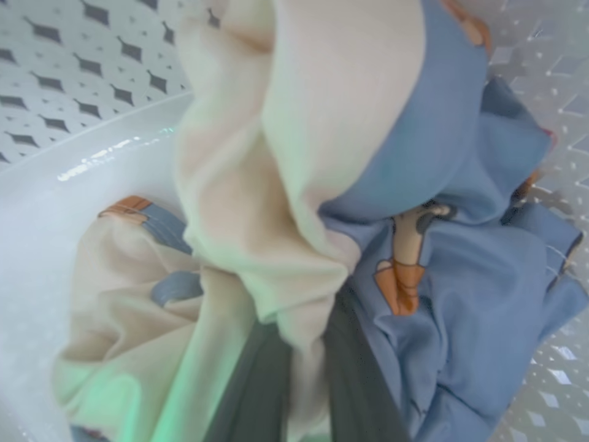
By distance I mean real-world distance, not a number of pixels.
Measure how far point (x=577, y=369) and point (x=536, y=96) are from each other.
16.2 cm.
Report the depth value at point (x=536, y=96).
13.0 cm.
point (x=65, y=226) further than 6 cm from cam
Yes.
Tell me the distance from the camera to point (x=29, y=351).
15.2 cm.
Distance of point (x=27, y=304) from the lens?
14.6 cm.
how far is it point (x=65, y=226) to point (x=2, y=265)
3.3 cm.
